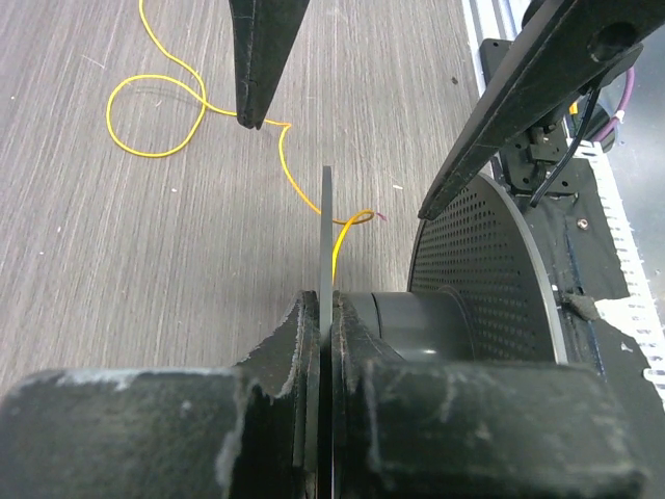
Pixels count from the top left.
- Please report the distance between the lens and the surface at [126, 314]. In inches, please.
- Close to 11.7 in.
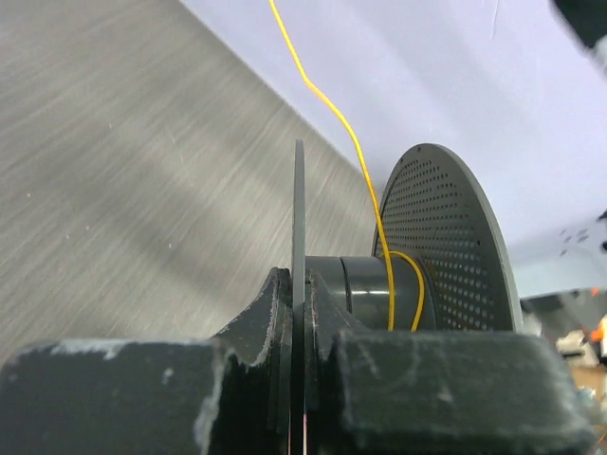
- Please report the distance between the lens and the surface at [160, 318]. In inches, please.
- Close to 16.4 in.
